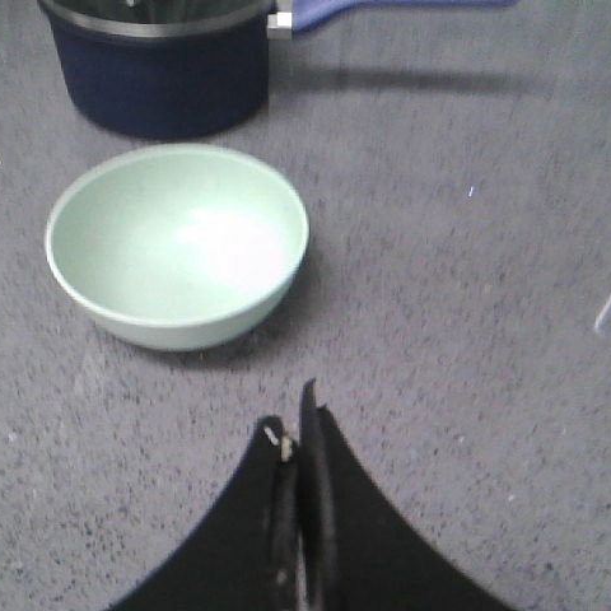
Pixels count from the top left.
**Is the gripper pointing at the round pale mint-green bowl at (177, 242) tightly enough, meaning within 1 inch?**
No

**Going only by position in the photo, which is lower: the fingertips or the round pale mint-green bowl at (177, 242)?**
The fingertips

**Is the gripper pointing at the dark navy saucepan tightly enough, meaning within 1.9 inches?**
No

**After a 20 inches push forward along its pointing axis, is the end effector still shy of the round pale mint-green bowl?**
No

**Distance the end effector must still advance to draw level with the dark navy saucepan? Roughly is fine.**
13 inches

